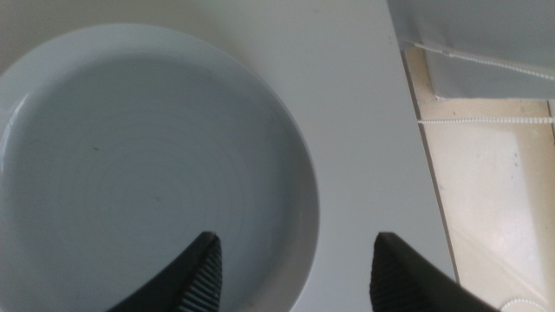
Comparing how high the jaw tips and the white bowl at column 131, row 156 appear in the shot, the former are lower.
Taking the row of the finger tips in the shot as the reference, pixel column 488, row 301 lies below it.
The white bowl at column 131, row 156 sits 0.13 m from the gripper's fingertips.
